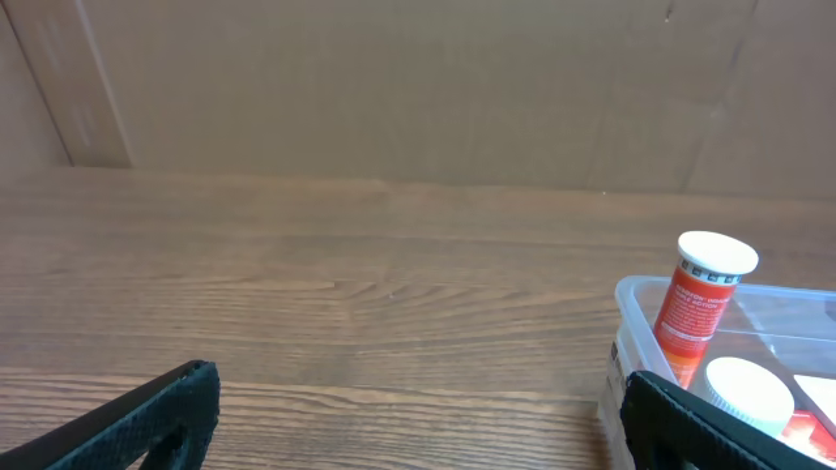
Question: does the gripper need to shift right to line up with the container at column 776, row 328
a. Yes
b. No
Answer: a

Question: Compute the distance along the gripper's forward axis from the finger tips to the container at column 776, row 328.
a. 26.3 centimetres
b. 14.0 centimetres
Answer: b

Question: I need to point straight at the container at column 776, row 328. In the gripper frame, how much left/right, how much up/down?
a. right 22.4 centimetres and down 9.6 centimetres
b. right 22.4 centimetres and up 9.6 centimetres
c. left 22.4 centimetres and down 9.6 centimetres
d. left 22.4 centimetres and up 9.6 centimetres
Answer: a

